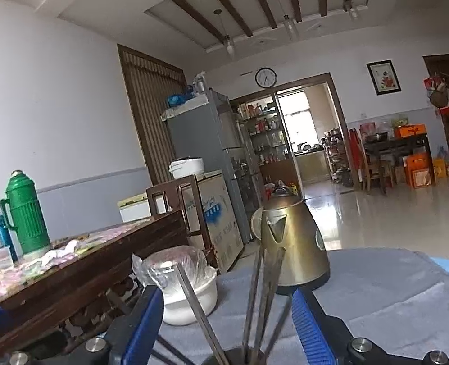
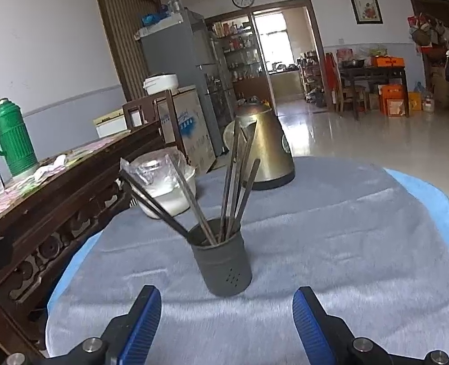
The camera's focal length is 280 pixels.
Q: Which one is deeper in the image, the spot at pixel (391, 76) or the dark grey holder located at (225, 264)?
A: the spot at pixel (391, 76)
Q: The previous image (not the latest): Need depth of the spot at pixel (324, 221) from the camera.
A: 9.9 feet
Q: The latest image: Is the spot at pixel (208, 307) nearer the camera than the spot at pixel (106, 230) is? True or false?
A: true
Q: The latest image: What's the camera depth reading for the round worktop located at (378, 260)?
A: 1.2 feet
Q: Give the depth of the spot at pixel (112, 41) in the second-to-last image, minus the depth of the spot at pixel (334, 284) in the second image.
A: 7.3 feet
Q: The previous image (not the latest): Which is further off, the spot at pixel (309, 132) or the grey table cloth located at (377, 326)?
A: the spot at pixel (309, 132)
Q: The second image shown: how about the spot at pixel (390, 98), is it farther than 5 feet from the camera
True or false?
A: true
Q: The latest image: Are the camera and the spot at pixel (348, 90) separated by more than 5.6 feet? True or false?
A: true
